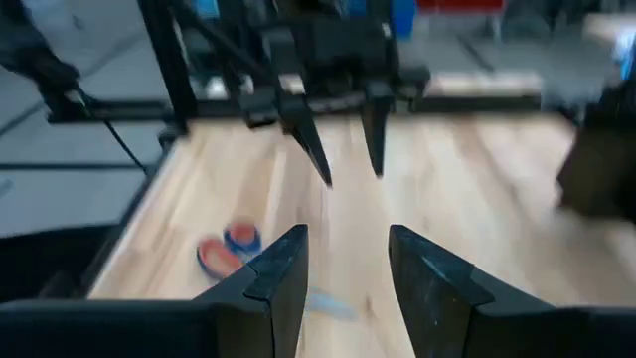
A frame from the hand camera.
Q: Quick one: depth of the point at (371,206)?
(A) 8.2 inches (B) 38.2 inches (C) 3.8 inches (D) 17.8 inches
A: D
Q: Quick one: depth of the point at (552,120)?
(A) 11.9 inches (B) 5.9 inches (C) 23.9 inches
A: C
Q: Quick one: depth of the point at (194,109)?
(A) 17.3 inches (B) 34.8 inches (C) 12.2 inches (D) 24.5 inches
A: D
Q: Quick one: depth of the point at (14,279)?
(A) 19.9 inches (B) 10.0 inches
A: A
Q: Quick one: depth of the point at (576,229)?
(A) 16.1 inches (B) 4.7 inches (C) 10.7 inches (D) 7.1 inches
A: A
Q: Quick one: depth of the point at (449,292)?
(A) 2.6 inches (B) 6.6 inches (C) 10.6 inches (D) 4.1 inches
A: A
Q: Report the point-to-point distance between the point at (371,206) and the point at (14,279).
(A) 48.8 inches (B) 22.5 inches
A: B
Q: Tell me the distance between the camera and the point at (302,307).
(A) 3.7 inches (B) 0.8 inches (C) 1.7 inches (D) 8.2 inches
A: A
